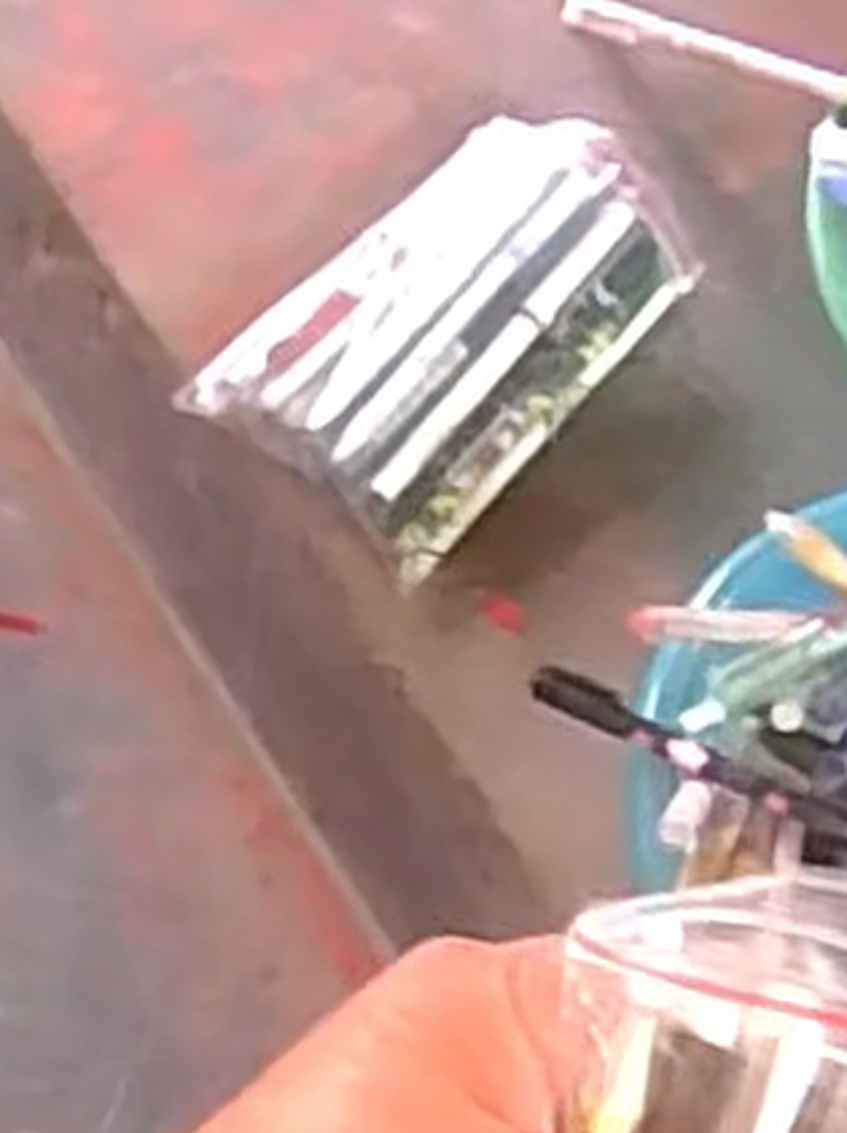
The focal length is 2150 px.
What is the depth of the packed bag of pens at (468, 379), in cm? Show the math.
Endpoints: (616, 132), (304, 470)
Real size ≈ 15.7 cm
Apparent size = √((616 − 304)² + (470 − 132)²) = 460 px
Depth = focal length × real size / apparent size = 2150 × 15.7 / 460 = 73.4 cm
